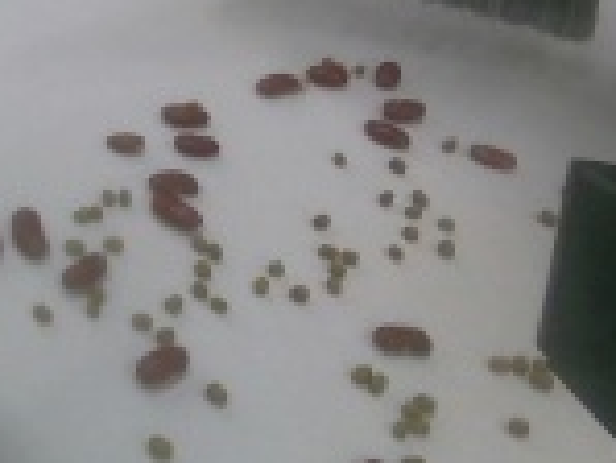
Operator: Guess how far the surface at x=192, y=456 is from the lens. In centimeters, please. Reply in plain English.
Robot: The range from the camera to the surface at x=192, y=456 is 21.6 cm.
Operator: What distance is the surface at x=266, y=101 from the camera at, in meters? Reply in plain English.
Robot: The surface at x=266, y=101 lies at roughly 0.325 m from the camera.
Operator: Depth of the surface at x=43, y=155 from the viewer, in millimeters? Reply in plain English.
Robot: Looking through the camera, the surface at x=43, y=155 is about 272 mm away.
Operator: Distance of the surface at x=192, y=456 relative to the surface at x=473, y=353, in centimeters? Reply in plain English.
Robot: A straight line from the surface at x=473, y=353 to the surface at x=192, y=456 would be 9.0 cm long.
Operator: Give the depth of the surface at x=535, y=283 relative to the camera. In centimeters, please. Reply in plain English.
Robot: The surface at x=535, y=283 appears at a camera distance of 29.7 cm.
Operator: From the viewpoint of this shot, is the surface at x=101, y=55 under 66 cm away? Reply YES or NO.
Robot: YES
